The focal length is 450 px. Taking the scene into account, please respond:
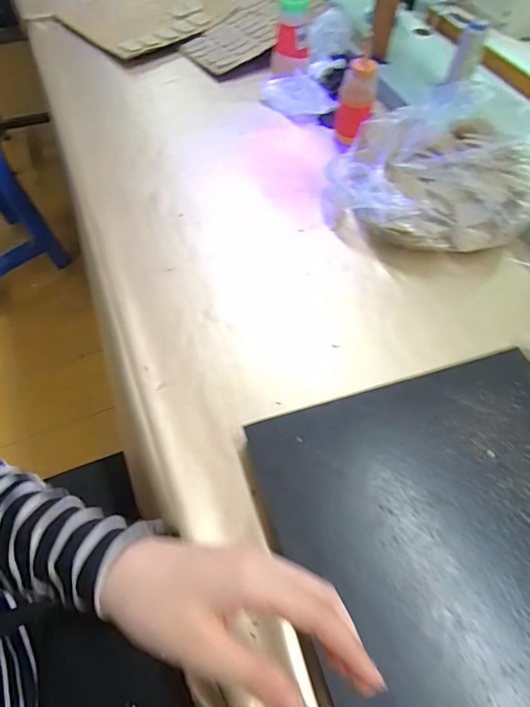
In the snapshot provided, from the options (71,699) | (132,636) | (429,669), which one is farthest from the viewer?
(71,699)

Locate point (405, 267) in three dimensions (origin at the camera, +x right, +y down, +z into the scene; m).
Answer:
(0.173, -0.107, 0.545)

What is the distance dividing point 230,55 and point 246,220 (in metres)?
0.400

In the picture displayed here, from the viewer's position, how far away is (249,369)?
47.4 cm

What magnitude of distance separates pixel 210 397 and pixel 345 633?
0.842 feet

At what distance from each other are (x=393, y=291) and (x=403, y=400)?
15.2 centimetres

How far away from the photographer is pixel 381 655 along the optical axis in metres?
0.335

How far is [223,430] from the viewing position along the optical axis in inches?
17.08

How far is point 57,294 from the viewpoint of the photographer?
1.269 m

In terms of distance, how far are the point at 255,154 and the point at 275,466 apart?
459mm

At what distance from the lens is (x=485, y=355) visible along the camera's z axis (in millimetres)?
461

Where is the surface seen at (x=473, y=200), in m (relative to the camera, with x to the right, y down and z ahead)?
(0.254, -0.187, 0.534)

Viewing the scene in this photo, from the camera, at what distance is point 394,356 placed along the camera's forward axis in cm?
46.5

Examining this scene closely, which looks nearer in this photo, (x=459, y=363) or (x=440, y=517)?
(x=440, y=517)

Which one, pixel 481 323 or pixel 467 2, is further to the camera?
pixel 467 2

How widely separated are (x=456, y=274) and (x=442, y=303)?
0.054 meters

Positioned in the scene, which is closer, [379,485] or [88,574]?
[88,574]

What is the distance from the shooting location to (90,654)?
458mm

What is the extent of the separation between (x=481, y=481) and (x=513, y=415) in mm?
76

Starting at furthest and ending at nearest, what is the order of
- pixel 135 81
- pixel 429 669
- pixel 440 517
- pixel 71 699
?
pixel 135 81
pixel 71 699
pixel 440 517
pixel 429 669

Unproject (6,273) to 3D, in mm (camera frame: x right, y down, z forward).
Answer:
(-751, -233, 1293)

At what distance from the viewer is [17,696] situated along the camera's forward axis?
1.234ft

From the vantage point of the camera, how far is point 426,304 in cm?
51.2
